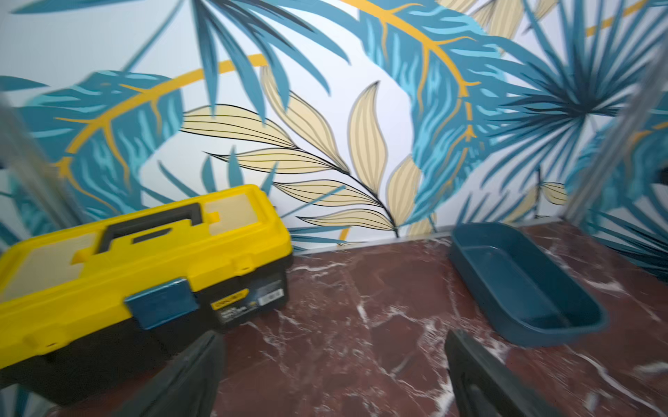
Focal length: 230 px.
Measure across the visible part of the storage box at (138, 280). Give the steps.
Real span ≈ 21.7 cm
Opposite edges: (122, 215), (158, 362)
Span in pixels = √((158 - 122)² + (362 - 215)²) = 151 px
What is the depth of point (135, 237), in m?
0.328
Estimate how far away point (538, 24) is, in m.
0.433
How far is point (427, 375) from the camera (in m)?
0.355
